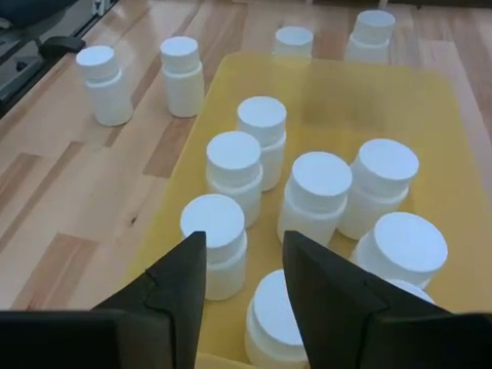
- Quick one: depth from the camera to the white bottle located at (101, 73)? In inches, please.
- 11.9 inches
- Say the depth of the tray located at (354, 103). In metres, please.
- 0.309 metres
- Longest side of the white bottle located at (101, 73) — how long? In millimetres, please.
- 77 millimetres
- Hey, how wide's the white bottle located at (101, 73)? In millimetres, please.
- 35 millimetres
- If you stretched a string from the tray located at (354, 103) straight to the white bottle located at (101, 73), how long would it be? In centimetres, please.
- 23.3 centimetres
